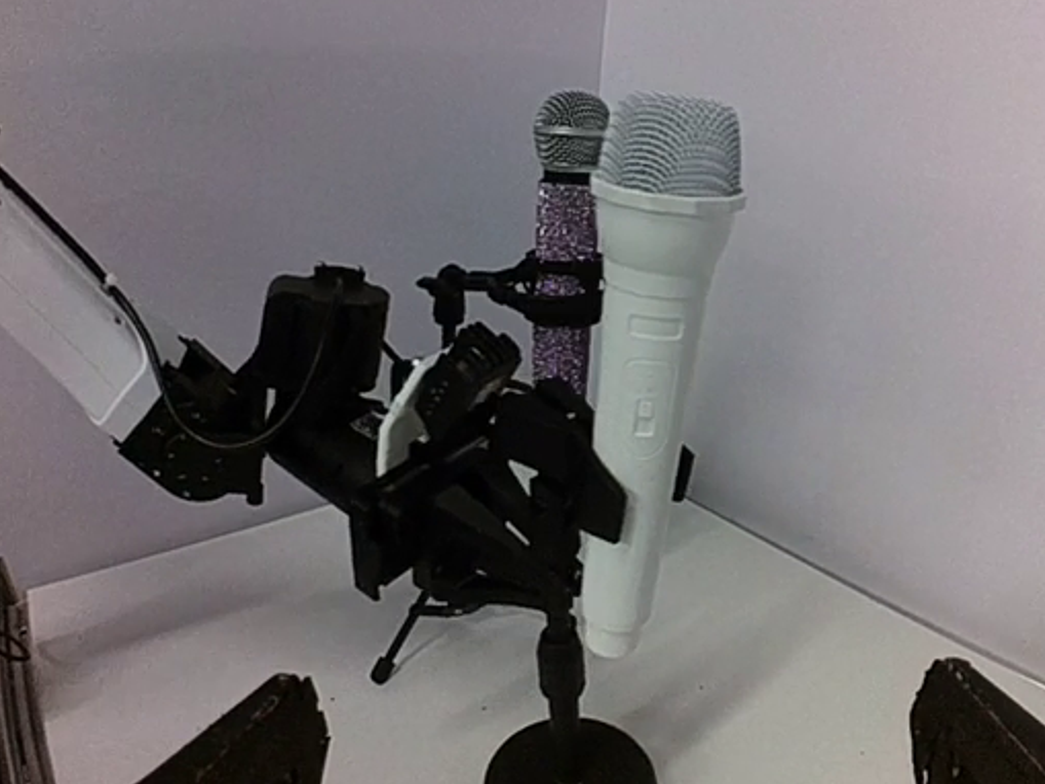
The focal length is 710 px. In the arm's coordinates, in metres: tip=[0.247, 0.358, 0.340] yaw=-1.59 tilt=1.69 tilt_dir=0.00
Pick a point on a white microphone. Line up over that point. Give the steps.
White microphone: pixel (668, 198)
Where the gripper would land: below the image
Gap right in the image ≈ 0.011 m
Gap up in the image ≈ 0.140 m
Image right, in the arm's axes = (cos(yaw), sin(yaw)) = (cos(-1.59), sin(-1.59)) = (-0.019, -1.000)
Image up, in the arm's axes = (-sin(yaw), cos(yaw)) = (1.000, -0.019)
Move = gap right × image right + gap up × image up = 0.011 × (-0.019, -1.000) + 0.140 × (1.000, -0.019) = (0.140, -0.014) m
Target = tip + move = (0.247, 0.358) + (0.140, -0.014) = (0.387, 0.344) m
Length of the move = √(0.140² + (-0.014)²) = 0.141 m
Already lined up (within 0.02 m)? 0.141 ≥ 0.02, so no
